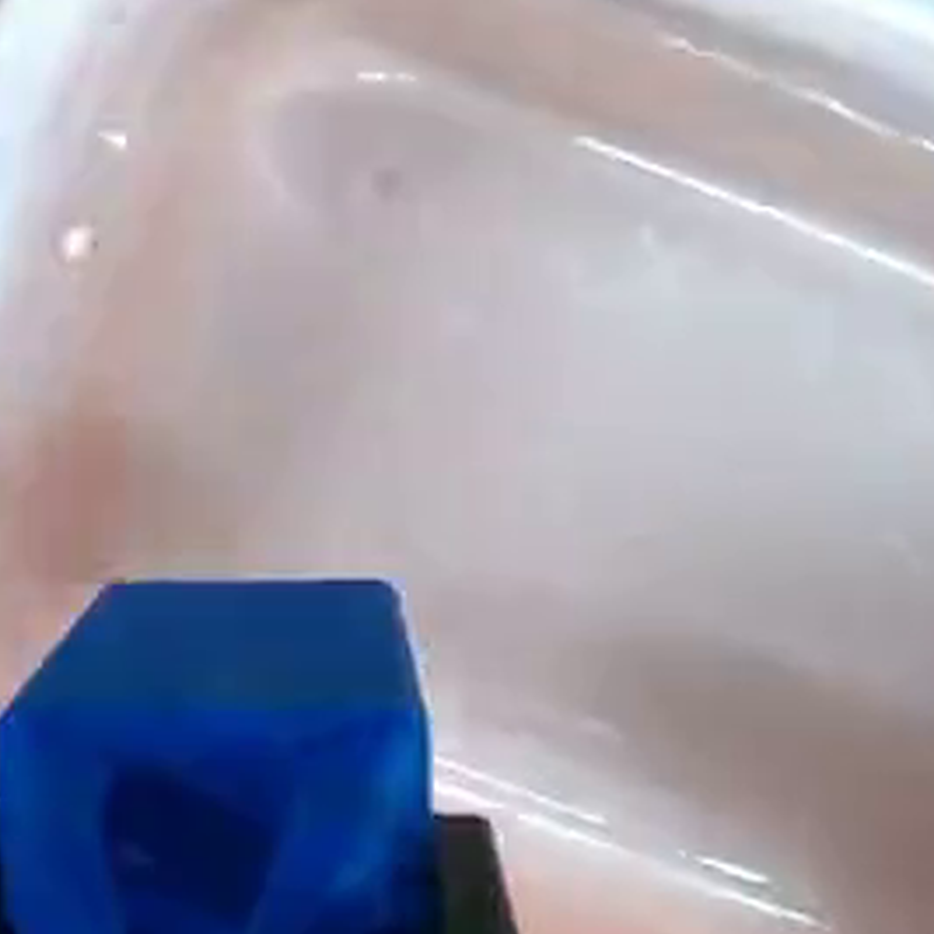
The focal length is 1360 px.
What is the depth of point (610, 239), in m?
0.318
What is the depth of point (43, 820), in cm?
13.2
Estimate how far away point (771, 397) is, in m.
0.325
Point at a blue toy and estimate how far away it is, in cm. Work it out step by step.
Pixel: (218, 872)
Edges: (3, 893), (436, 873)
Size in pixels = sqrt((436 - 3)^2 + (893 - 873)^2) = 433 px
Actual size: about 4.2 cm
Depth = focal length * actual size / size in pixels = 1360 * 4.2 / 433 = 13.2 cm
